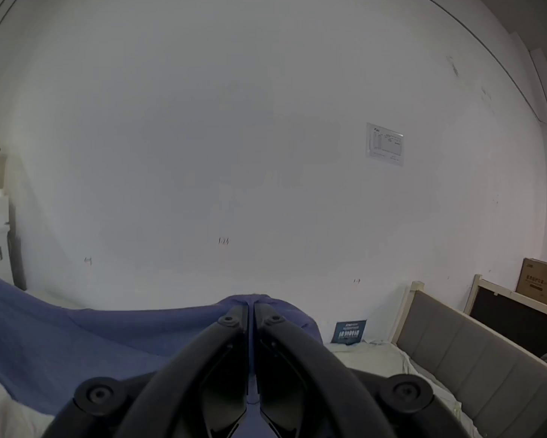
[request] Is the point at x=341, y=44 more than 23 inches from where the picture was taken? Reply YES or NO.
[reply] YES.
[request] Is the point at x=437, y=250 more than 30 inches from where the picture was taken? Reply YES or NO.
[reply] YES.
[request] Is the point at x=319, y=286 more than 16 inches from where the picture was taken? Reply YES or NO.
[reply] YES.
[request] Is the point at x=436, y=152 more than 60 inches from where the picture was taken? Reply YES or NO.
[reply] NO.
